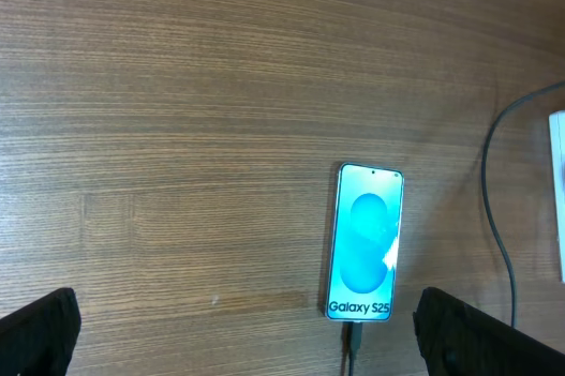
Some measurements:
The forward offset of the phone at (368, 213) from the gripper's fingertips along the gripper's axis is 0.214 m.
Lining my fingers up with the phone at (368, 213) takes a sideways move of 0.112 m right.
